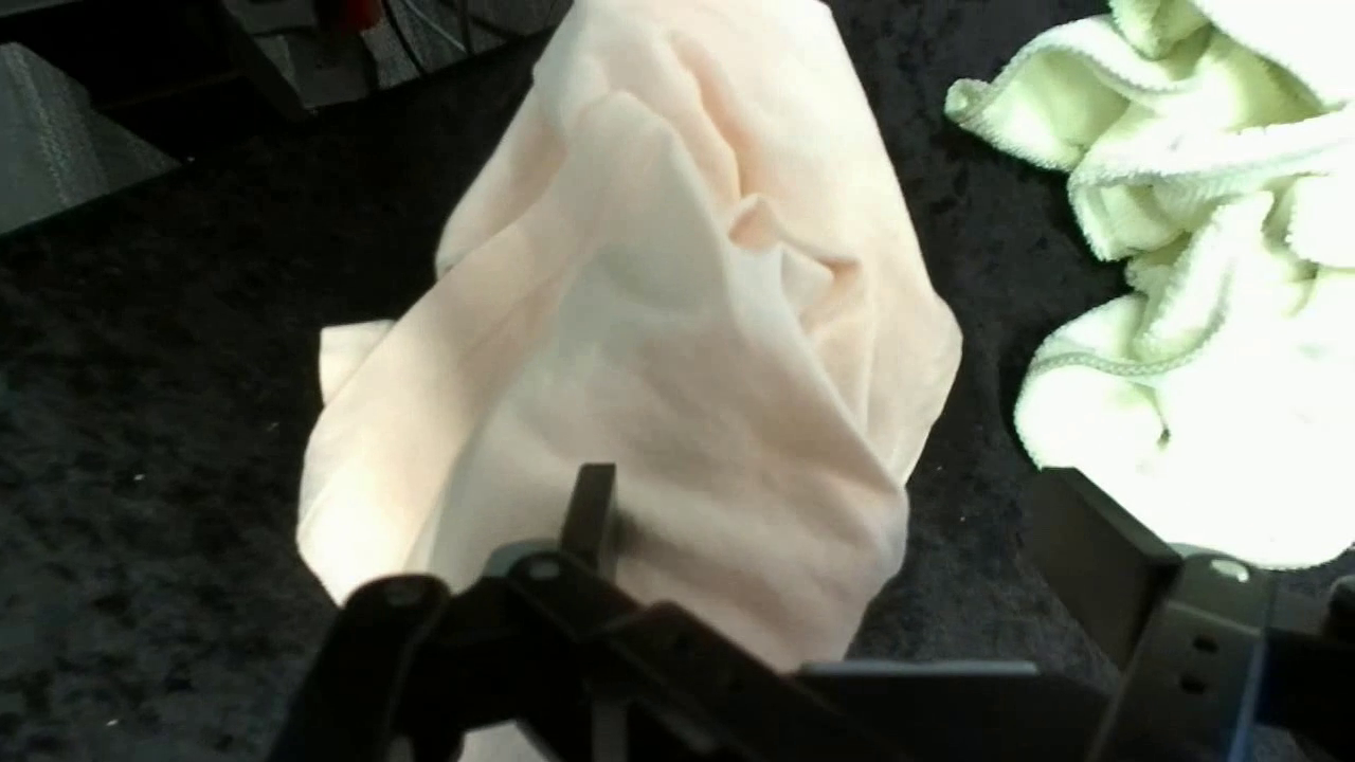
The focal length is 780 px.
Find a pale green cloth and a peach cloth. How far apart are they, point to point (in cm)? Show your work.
Pale green cloth: at (1187, 201), depth ≈ 22.6 cm
Peach cloth: at (678, 349), depth ≈ 17.3 cm
Gap in the image plane ≈ 15.4 cm
Depth gap = 22.6 - 17.3 = 5.3 cm
Straight-line distance = sqrt(gap in the image plane^2 + depth gap^2) = sqrt(15.4^2 + 5.3^2) = 16.3 cm
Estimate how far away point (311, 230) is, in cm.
23.1
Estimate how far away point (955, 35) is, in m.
0.26
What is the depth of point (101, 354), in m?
0.22
